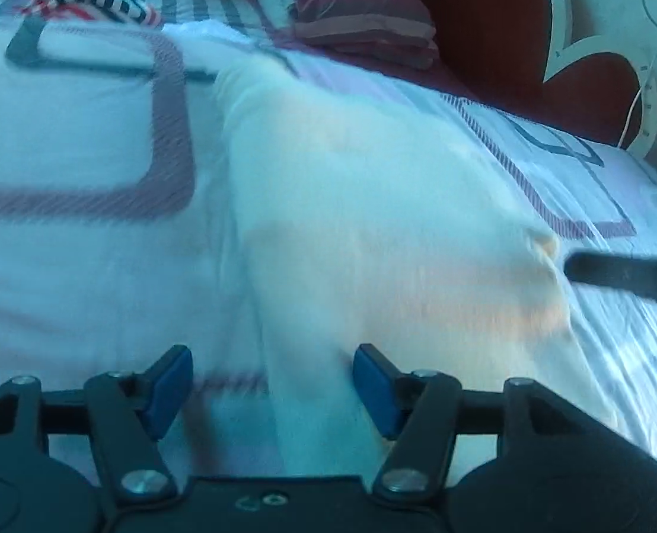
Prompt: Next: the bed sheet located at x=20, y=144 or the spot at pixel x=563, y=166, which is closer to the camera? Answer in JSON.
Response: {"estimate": "bed sheet located at x=20, y=144"}

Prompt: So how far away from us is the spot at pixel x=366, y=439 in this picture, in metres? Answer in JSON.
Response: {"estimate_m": 0.14}

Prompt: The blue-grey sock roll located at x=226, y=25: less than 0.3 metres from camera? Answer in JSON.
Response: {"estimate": null}

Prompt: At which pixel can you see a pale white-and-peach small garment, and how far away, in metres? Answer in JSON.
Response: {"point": [381, 217], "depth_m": 0.21}

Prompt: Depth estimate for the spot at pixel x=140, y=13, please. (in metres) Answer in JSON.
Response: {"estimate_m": 0.68}

